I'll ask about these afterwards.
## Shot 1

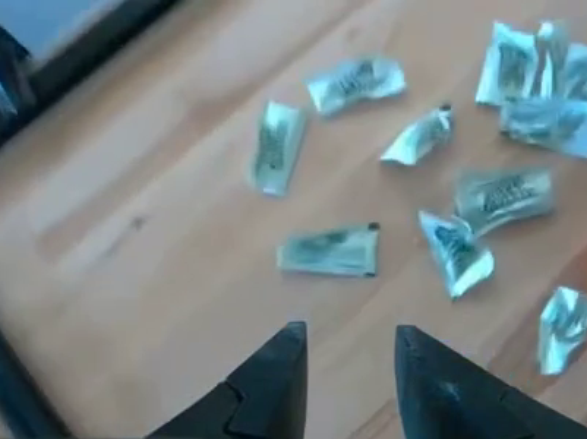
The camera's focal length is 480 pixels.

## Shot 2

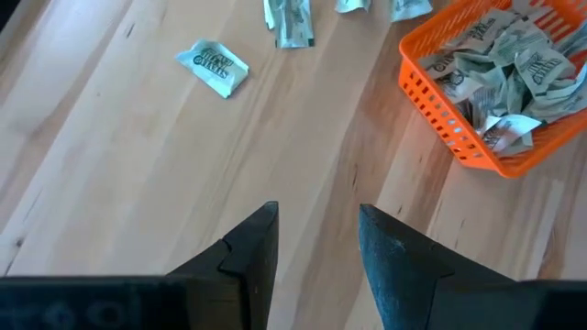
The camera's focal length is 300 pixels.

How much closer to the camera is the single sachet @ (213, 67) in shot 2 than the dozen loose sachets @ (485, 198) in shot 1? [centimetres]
4.1 cm.
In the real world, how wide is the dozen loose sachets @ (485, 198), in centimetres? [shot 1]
Approx. 3.4 cm.
